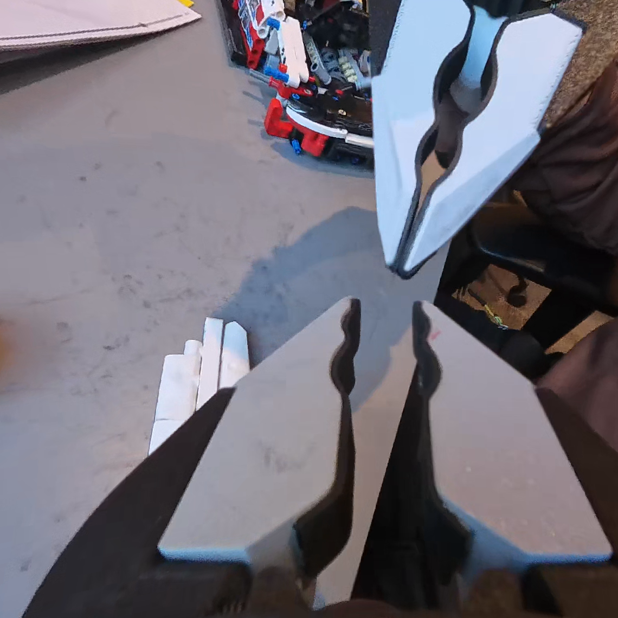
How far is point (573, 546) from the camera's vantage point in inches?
2.17

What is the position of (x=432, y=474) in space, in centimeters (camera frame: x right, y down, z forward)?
(2.2, 2.9, 7.1)

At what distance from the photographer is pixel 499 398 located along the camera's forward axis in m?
0.085

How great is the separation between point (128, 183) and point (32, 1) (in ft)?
0.462

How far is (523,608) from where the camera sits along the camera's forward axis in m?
0.055

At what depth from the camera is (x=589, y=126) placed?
279 mm

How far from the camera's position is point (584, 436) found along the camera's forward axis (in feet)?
0.238

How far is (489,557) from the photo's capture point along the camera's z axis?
59 mm

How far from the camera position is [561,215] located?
1.145 ft

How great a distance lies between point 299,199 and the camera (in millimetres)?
313

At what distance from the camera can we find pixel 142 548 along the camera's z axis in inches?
2.64

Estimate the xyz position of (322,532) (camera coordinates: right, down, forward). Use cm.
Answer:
(0.3, 3.6, 6.9)

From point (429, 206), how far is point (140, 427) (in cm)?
15.1

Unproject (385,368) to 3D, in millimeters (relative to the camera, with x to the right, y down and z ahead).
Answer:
(49, 37, 256)
